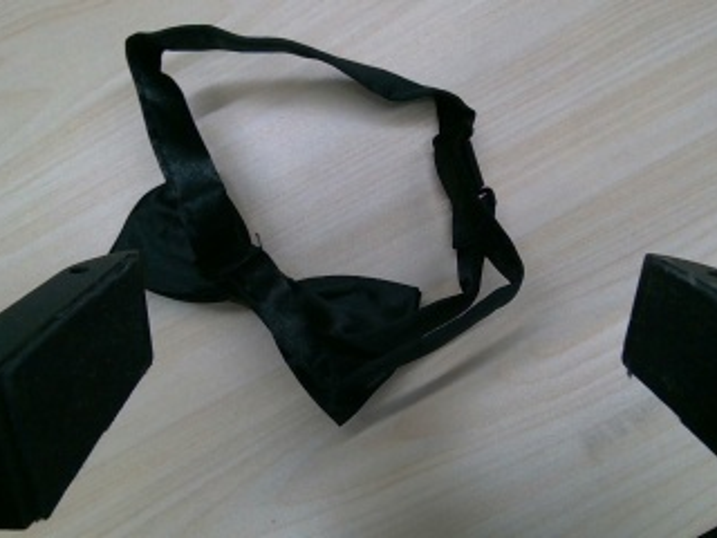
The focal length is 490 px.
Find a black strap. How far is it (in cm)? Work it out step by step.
Position in the image: (352, 328)
Opposite edges: (133, 71), (480, 318)
Size in pixels = √((480 − 133)² + (318 − 71)²) = 426 px
Real size ≈ 12.4 cm
Distance = focal length × real size / size in pixels = 490 × 12.4 / 426 = 14.3 cm
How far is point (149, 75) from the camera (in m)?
0.14
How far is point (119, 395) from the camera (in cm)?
8.4
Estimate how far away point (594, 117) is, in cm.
16.9
